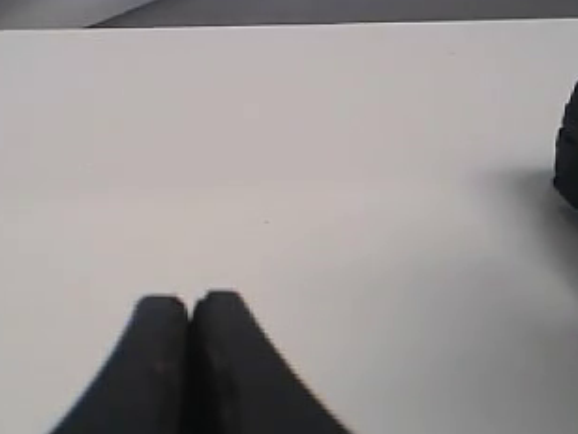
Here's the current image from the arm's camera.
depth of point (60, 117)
56.7 centimeters
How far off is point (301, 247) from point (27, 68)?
26.9 centimeters
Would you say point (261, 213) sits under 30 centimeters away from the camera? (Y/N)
N
